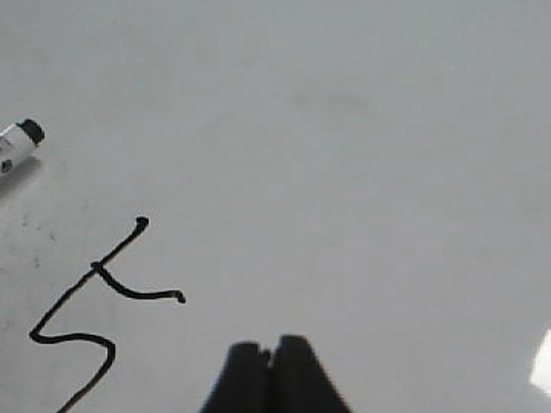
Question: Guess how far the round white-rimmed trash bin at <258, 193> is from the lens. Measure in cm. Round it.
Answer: The camera can't see the round white-rimmed trash bin from here.

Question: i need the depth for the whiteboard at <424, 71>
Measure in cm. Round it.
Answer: 37 cm

